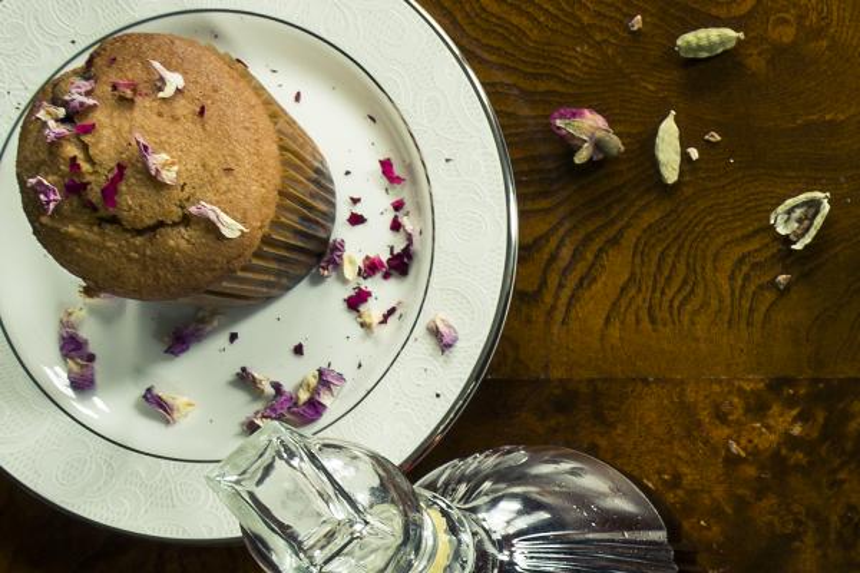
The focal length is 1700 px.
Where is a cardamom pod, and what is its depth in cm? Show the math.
Position in the image: (668, 149)
Endpoints: (668, 184), (670, 112)
Size in pixels = √((670 − 668)² + (184 − 112)²) = 72 px
Actual size ≈ 1.9 cm
Distance = focal length × actual size / size in pixels = 1700 × 1.9 / 72 = 44.9 cm
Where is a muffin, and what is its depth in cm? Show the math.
Position in the image: (172, 175)
Endpoints: (26, 118), (327, 241)
Size in pixels = √((327 − 26)² + (241 − 118)²) = 325 px
Actual size ≈ 7.9 cm
Distance = focal length × actual size / size in pixels = 1700 × 7.9 / 325 = 41.3 cm
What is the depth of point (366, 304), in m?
0.45
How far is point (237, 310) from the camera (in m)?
0.46
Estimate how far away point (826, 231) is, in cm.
45.5
